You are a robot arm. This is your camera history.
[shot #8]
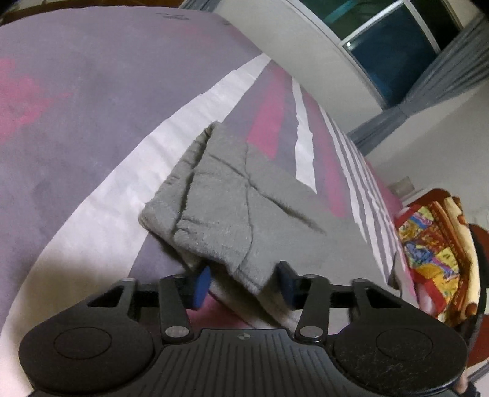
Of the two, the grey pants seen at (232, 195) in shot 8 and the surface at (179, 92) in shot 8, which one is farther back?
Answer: The surface at (179, 92) in shot 8
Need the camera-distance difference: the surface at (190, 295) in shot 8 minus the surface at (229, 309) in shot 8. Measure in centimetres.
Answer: Roughly -4.2 cm
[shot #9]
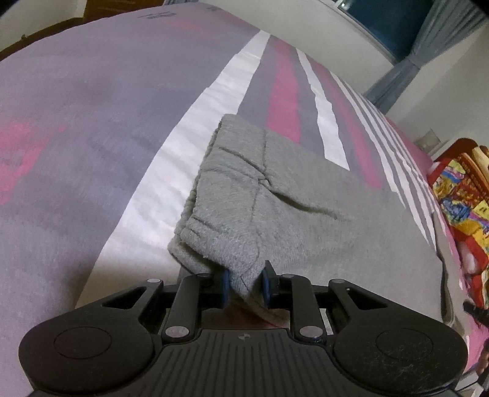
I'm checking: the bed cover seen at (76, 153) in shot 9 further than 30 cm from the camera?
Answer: No
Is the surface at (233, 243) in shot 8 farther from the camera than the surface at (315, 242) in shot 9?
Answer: No
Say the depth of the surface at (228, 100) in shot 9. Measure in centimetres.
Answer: Roughly 24.4 cm
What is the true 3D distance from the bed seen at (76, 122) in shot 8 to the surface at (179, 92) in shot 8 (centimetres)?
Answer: Roughly 13.6 cm
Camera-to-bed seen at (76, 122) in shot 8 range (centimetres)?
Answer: Roughly 12.5 cm
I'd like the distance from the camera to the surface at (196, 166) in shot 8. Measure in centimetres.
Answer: Roughly 16.9 cm
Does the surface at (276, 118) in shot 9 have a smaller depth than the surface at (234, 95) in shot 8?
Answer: Yes
